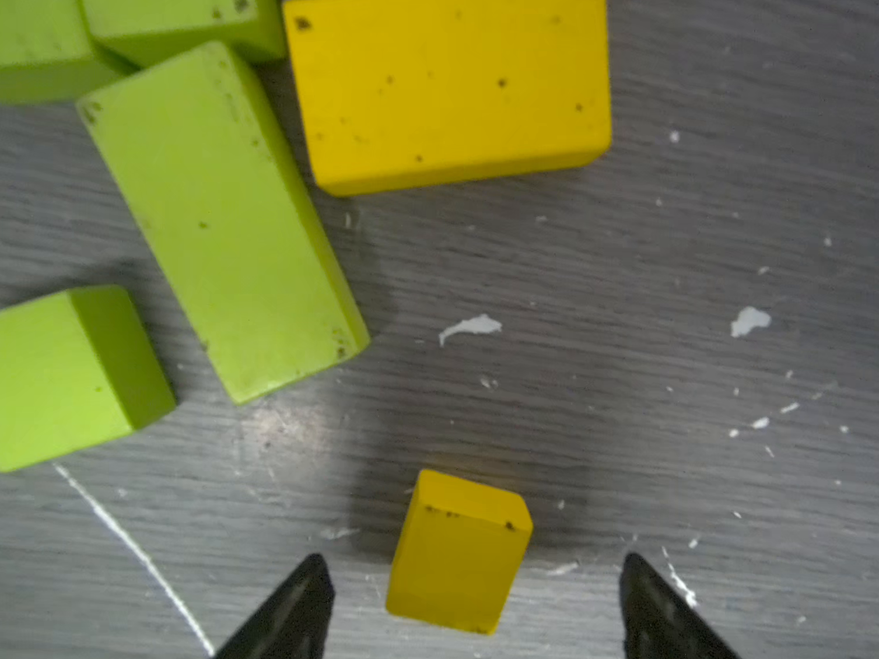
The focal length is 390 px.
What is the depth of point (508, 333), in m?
0.100
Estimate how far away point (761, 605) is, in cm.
12.2
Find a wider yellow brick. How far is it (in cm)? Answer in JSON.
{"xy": [449, 93], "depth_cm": 7.6}
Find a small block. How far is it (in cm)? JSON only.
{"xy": [459, 551], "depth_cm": 9.4}
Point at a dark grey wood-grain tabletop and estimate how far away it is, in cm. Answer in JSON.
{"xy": [790, 268], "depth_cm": 10.2}
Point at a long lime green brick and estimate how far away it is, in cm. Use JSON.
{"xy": [221, 218], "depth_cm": 7.8}
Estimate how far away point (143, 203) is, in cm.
7.6
